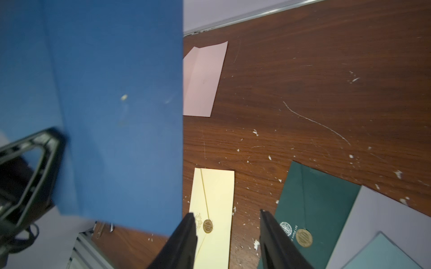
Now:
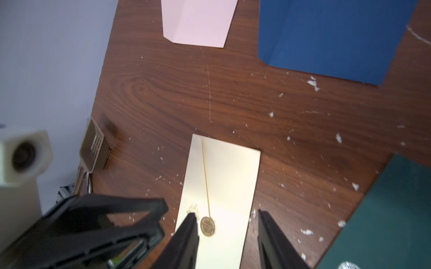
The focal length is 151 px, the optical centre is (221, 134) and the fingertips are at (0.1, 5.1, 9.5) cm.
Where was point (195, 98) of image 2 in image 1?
[195, 145]
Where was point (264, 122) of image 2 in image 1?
[235, 155]
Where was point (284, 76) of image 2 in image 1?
[242, 130]
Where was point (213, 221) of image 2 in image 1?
[211, 221]
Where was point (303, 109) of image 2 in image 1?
[252, 145]
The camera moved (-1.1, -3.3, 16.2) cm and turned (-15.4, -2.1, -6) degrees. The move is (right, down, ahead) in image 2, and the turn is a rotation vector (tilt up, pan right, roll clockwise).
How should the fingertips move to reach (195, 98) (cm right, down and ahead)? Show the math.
Match in image 1: (195, 145)
Lens distortion: small
With the camera's turn undone = (195, 145) rotated by (15.4, 2.1, 6) degrees = (201, 102)
Disparity in x = 201 - 195 = 6 px, too small to triangulate
Depth by eye ≈ 26.9 cm
Right of the camera ≈ -4.6 cm
Down from the camera ≈ -5.9 cm
Offset = (right, down, depth) - fingertips = (-4.6, -5.9, 26.9) - (0.1, 5.1, 9.5) = (-4.7, -11.0, 17.4) cm
Is that point where the fingertips would close? no
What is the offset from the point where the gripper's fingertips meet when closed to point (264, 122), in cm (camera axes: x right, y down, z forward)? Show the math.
Match in image 1: (235, 155)
Lens distortion: small
With the camera's turn undone = (235, 155) rotated by (15.4, 2.1, 6) degrees = (240, 116)
Disparity in x = 240 - 264 = -24 px
Pixels from centre = 240 - 221 = 19 px
Depth = (focal length · move right - pixels from centre · move ahead) / disparity = (151 · (-1.1) - 19 · 16.2) / (-24) = (-166.1 - 307.8) / (-24) = -473.9 / (-24) = 19.7 cm
Right of the camera ≈ 5.7 cm
Down from the camera ≈ -1.4 cm
Offset = (right, down, depth) - fingertips = (5.7, -1.4, 19.7) - (0.1, 5.1, 9.5) = (5.6, -6.5, 10.2) cm
Is that point where the fingertips would close? no
